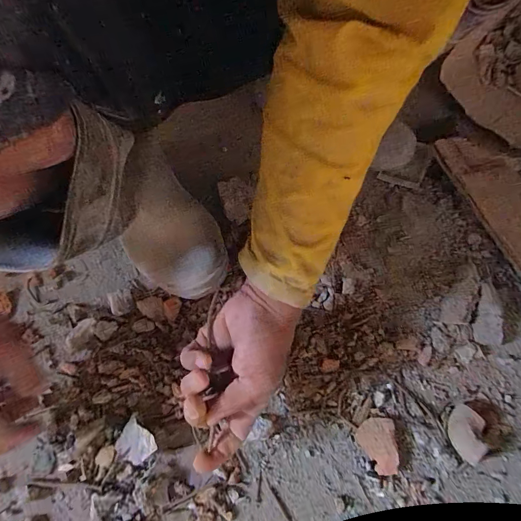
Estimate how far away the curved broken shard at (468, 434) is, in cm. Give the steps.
Opposite edges: (468, 405), (468, 463)
Actual size ≈ 5.8 cm
Apparent size = 463 - 405 = 58 px
Focal length ≈ 340 px
Distance = focal length × actual size / apparent size = 340 × 5.8 / 58 = 34.0 cm
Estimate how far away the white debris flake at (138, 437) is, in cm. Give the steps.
Opposite edges: (126, 423), (153, 453)
Actual size ≈ 3.9 cm
Apparent size = √((153 - 126)² + (453 - 423)²) = 40 px
Distance = focal length × actual size / apparent size = 340 × 3.9 / 40 = 33.1 cm
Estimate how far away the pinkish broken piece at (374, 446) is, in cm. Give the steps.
Opposite edges: (379, 417), (379, 475)
Actual size ≈ 5.9 cm
Apparent size = 475 - 417 = 58 px
Distance = focal length × actual size / apparent size = 340 × 5.9 / 58 = 34.6 cm
